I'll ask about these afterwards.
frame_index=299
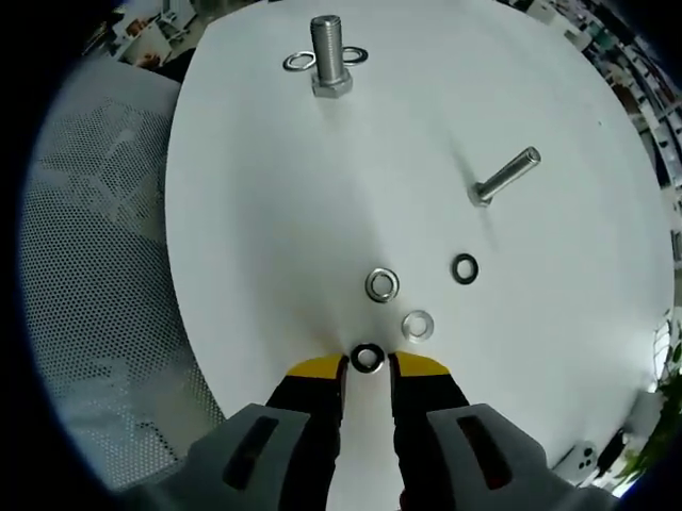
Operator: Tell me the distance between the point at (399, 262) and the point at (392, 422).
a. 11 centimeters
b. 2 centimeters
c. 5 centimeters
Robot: a
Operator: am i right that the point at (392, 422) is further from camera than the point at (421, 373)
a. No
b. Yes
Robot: b
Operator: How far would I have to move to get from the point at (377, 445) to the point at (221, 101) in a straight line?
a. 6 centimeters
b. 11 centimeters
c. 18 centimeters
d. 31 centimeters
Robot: d
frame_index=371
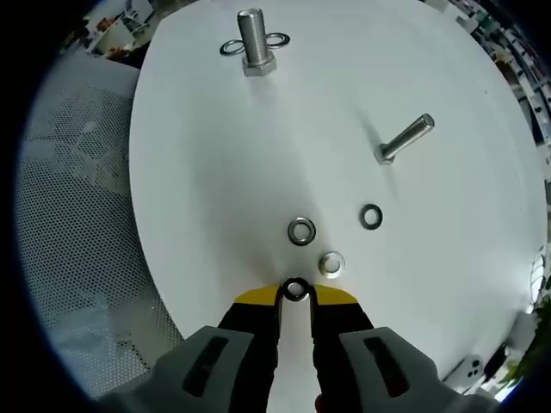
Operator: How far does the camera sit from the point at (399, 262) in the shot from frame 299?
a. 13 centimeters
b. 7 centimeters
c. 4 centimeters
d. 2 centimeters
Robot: a
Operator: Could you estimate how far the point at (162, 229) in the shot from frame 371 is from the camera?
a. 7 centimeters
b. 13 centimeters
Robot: b
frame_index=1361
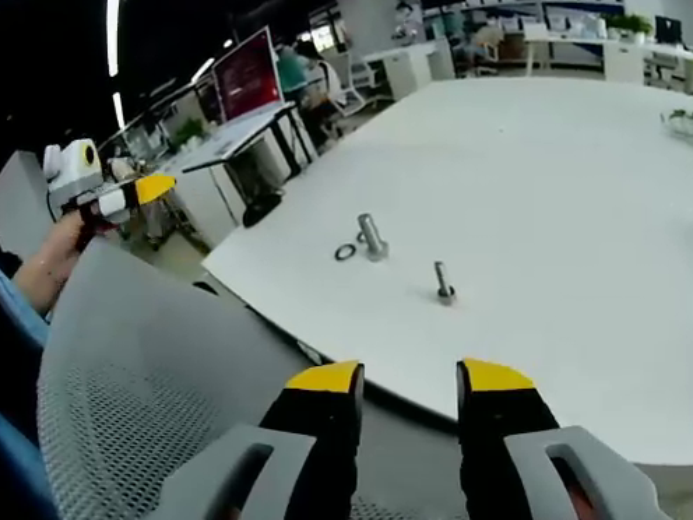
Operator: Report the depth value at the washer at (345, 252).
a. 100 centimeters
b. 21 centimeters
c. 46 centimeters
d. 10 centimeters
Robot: c
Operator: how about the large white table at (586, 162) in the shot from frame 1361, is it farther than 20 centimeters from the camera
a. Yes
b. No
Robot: a
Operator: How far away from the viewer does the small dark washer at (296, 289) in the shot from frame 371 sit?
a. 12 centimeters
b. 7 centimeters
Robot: a
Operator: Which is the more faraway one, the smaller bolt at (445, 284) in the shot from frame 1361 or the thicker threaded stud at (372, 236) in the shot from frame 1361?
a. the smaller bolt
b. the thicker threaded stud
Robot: b
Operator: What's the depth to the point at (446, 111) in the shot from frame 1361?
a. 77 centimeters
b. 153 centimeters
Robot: a
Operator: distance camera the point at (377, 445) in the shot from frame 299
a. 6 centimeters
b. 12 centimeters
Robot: b
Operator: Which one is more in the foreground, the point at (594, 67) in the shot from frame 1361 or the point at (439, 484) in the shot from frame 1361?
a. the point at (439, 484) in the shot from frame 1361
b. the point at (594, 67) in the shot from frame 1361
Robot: a
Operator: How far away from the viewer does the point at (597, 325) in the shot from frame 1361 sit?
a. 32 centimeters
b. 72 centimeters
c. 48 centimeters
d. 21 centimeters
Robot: d
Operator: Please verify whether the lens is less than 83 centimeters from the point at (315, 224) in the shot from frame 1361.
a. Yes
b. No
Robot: a
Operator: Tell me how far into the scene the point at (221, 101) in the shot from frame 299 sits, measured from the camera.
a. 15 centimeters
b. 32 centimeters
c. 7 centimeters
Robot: a
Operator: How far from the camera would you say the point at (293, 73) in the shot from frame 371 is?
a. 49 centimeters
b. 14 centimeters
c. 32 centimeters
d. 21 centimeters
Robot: b
